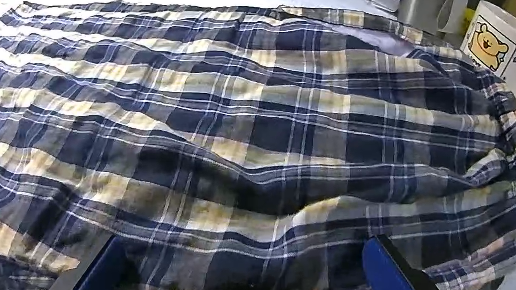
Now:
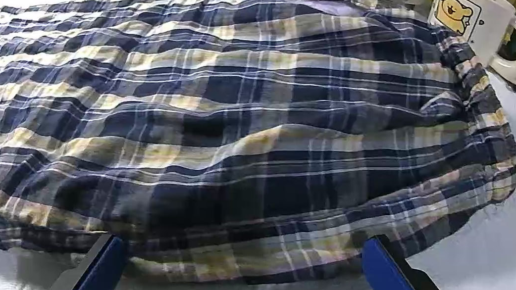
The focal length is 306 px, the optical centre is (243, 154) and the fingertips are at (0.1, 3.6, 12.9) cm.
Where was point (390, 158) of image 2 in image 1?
[441, 222]
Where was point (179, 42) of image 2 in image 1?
[216, 66]
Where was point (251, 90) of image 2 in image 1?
[302, 137]
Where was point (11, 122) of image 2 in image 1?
[24, 135]
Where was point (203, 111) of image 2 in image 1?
[255, 166]
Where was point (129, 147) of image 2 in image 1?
[174, 199]
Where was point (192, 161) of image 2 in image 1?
[253, 230]
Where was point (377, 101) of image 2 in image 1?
[428, 156]
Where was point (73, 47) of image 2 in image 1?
[95, 57]
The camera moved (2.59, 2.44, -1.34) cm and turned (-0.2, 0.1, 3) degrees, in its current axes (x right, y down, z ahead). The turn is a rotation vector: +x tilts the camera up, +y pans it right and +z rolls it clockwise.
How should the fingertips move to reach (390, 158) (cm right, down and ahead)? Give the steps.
Same point in image 1: (441, 222)
Lens distortion: too large to triangulate
Estimated depth ≈ 13.6 cm
Right of the camera ≈ 7.1 cm
Down from the camera ≈ 0.2 cm
From the fingertips = (right, down, depth) - fingertips = (7.1, 0.2, 13.6) - (0.1, 3.6, 12.9) = (7.0, -3.4, 0.7) cm
Between the fingers? no
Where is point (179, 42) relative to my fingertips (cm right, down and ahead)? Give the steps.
Same point in image 1: (216, 66)
Lens distortion: too large to triangulate
Estimated depth ≈ 20.4 cm
Right of the camera ≈ -4.6 cm
Down from the camera ≈ -7.9 cm
From the fingertips = (right, down, depth) - fingertips = (-4.6, -7.9, 20.4) - (0.1, 3.6, 12.9) = (-4.7, -11.5, 7.5) cm
Between the fingers? no
